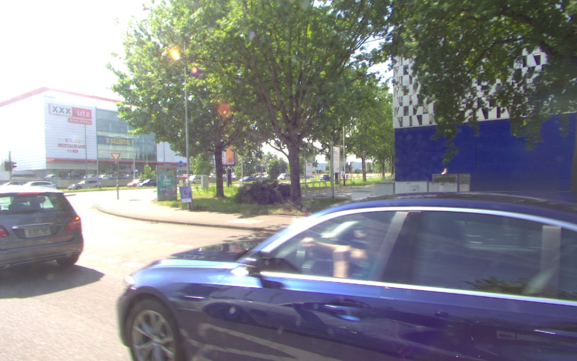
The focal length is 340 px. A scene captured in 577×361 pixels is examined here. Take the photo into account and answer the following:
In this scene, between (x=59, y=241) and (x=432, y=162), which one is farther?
(x=432, y=162)

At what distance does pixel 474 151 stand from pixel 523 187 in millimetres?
14984

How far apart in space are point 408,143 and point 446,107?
1363 cm

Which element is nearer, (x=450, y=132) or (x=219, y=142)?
(x=450, y=132)

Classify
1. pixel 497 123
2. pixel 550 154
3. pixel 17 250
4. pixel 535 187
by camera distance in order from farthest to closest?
1. pixel 497 123
2. pixel 550 154
3. pixel 535 187
4. pixel 17 250

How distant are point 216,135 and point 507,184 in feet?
58.3

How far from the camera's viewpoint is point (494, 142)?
2360 centimetres

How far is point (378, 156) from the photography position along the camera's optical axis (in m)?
65.1

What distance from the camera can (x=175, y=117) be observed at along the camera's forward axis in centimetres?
2801

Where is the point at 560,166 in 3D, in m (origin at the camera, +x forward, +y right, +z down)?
(21.77, 17.26, -0.85)

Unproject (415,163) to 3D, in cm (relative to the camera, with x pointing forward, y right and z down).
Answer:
(2624, 977, -127)

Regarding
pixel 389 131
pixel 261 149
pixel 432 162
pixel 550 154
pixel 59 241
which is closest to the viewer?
pixel 59 241

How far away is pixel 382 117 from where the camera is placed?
1845 inches

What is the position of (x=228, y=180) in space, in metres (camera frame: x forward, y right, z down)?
(39.18, -6.93, 0.05)

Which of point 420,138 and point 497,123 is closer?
point 497,123

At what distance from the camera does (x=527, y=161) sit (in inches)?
891

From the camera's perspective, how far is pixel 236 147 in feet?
103

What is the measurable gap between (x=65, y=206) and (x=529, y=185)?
12281 millimetres

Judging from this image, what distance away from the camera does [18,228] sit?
5.39 meters

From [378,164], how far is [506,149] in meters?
57.2

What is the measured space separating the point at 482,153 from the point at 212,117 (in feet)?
61.4

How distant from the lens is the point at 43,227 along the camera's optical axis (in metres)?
5.69

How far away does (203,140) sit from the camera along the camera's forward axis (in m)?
22.4
